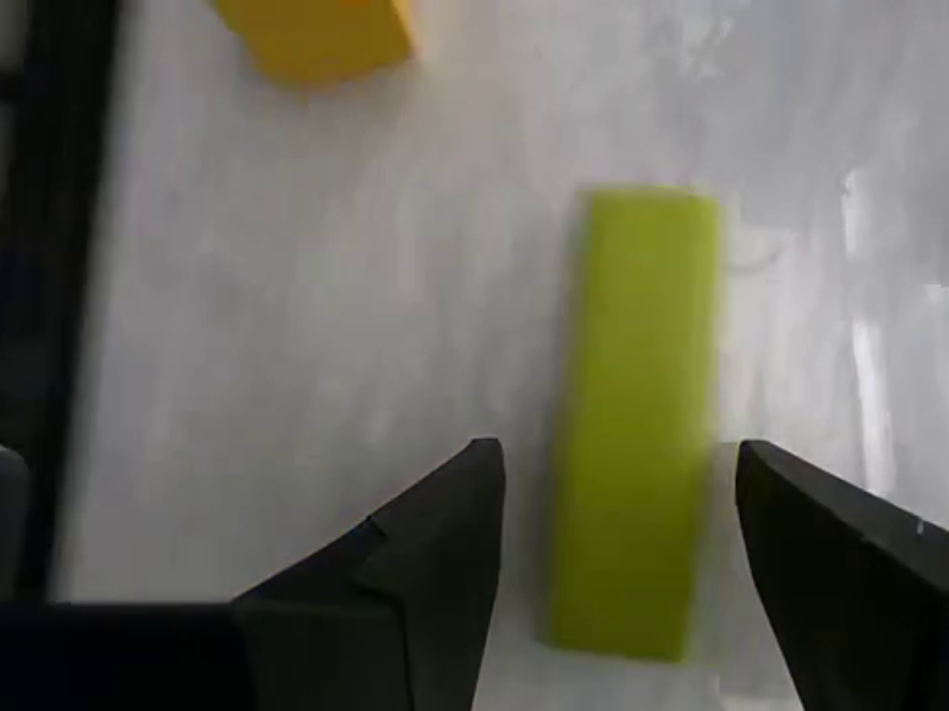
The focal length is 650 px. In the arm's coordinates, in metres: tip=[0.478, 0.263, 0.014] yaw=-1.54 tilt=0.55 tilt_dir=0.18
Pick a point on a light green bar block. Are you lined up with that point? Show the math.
Light green bar block: at (639, 417)
Spot straight below the gripper: (620, 464)
Offset right in the image: about 0.003 m
Offset up in the image: about 0.007 m
Image right, in the arm's axes = (cos(yaw), sin(yaw)) = (cos(-1.54), sin(-1.54)) = (0.031, -1.000)
Image up, in the arm's axes = (-sin(yaw), cos(yaw)) = (1.000, 0.031)
Move = offset right * image right + offset up * image up = 0.003 * (0.031, -1.000) + 0.007 * (1.000, 0.031) = (0.007, -0.003) m
Goal = tip + move = (0.478, 0.263) + (0.007, -0.003) = (0.485, 0.260) m
Length of the move = sqrt(0.007^2 + (-0.003)^2) = 0.008 m
Lined up (within 0.02 m)? 0.008 < 0.02, so yes
